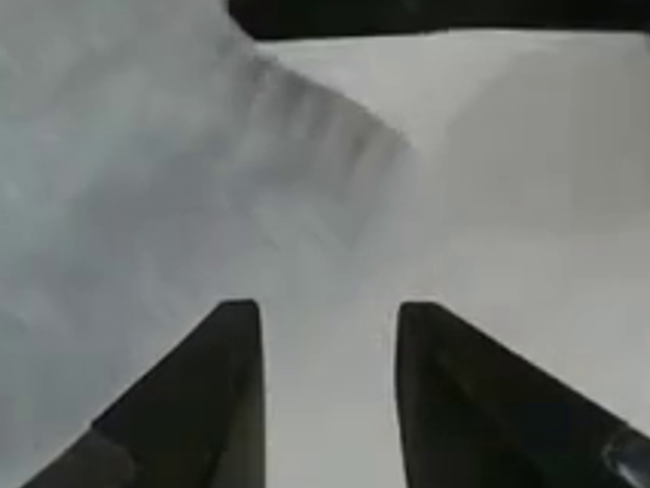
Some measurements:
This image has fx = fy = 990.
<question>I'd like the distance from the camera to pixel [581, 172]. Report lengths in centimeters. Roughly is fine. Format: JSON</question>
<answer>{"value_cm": 32}</answer>
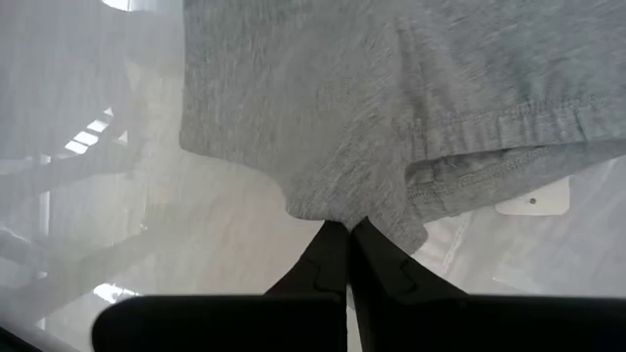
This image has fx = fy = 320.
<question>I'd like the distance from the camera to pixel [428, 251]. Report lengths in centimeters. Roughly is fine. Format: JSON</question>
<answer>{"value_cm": 19}</answer>
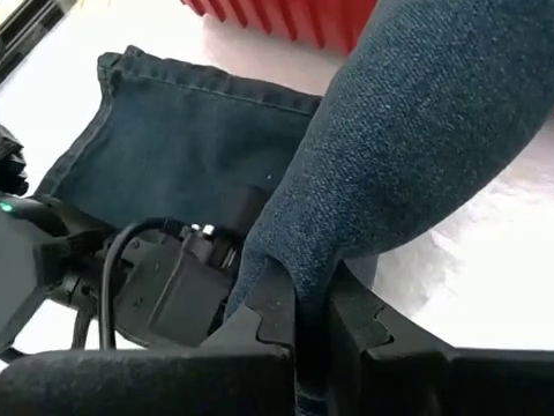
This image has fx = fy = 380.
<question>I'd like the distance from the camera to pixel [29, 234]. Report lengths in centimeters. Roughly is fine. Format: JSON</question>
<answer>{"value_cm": 15}</answer>
